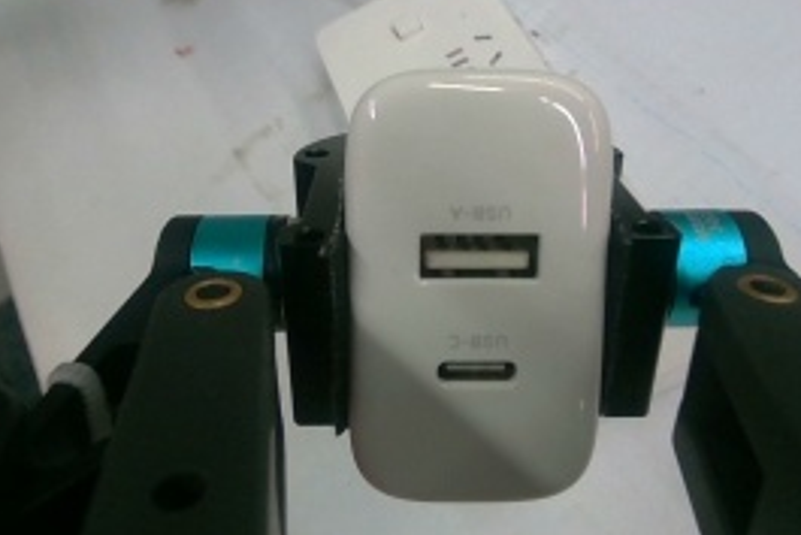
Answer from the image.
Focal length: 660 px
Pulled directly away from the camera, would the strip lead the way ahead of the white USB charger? Yes.
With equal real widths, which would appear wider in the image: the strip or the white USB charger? The white USB charger.
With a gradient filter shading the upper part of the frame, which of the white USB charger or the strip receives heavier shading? The strip.
